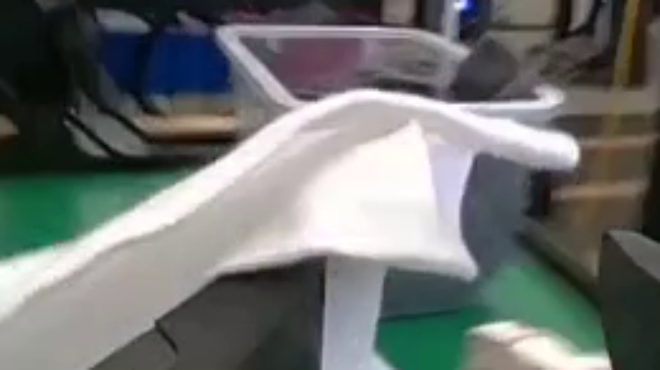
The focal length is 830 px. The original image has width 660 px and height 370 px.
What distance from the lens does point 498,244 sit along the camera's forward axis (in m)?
0.57

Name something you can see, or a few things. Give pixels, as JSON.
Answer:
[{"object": "raised white towel", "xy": [326, 176]}]

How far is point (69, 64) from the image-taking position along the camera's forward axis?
0.75 meters

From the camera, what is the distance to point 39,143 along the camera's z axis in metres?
0.78

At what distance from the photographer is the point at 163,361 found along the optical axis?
0.07m

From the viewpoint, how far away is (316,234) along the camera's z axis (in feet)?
0.28

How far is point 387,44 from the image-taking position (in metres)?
0.68

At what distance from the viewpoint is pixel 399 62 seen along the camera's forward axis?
0.68 m

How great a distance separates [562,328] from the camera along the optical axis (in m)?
0.56
